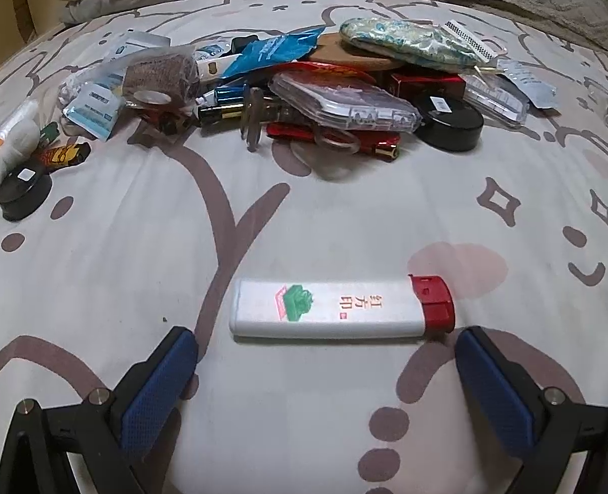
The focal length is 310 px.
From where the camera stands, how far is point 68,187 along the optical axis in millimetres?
166

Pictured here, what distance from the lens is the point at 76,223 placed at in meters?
0.145

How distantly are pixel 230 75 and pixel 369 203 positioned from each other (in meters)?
0.139

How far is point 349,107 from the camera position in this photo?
0.454ft

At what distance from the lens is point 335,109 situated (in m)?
0.137

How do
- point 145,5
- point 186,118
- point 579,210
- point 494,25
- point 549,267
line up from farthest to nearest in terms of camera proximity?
point 145,5, point 494,25, point 186,118, point 579,210, point 549,267

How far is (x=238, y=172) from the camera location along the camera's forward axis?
0.161m

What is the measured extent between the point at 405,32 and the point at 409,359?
0.203 metres

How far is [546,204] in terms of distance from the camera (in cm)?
14.0

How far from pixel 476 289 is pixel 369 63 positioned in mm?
156

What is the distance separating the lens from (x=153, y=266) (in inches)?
5.00

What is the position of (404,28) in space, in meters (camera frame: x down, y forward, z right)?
(-0.155, 0.171, 0.069)

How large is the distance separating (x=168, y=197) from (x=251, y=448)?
0.126 m

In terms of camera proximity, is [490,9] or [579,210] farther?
[490,9]

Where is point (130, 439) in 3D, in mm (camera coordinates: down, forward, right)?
(48, 58, -45)

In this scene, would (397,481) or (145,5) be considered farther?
(145,5)

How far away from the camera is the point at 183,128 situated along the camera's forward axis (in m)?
0.194
